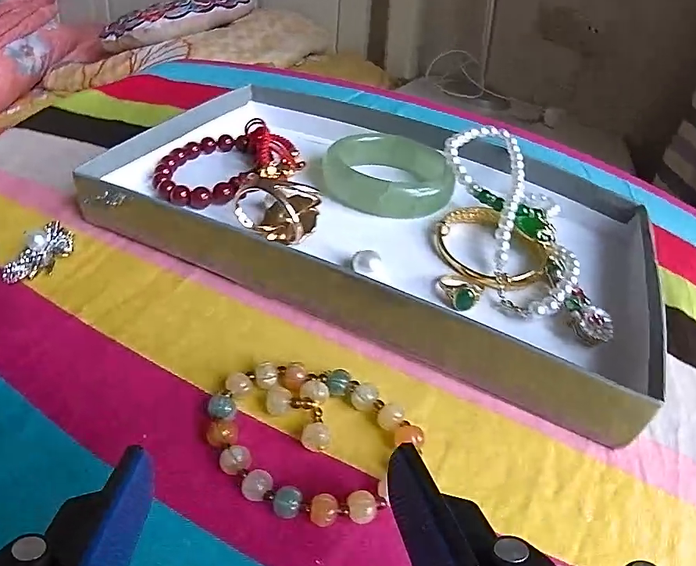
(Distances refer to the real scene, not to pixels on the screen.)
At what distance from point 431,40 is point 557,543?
113.3cm

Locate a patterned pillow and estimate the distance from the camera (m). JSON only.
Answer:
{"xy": [176, 11], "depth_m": 0.888}

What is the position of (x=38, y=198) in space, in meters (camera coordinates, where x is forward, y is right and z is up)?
(0.263, -0.196, 0.061)

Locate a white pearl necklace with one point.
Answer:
(497,170)

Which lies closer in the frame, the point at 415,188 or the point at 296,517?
the point at 296,517

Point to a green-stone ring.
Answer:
[457, 293]

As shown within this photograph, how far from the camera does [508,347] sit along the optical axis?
159mm

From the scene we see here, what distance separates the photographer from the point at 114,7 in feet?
4.267

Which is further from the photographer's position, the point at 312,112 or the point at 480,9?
the point at 480,9

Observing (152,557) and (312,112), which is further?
(312,112)

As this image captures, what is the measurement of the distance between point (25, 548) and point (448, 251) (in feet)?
0.722

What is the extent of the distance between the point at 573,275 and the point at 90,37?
1384 millimetres

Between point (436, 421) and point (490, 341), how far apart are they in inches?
1.37

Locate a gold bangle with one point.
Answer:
(481,254)

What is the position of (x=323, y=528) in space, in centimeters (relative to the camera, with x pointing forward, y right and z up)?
(13.1, -0.6, -7.3)

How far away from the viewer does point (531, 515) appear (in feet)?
0.461

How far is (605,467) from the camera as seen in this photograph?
15.6 centimetres

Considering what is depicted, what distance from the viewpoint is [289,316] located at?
0.199 metres

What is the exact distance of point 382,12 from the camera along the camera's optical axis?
1035mm

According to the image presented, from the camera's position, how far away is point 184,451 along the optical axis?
14.6 cm

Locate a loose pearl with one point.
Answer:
[365, 262]

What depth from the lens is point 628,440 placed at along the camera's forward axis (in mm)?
155
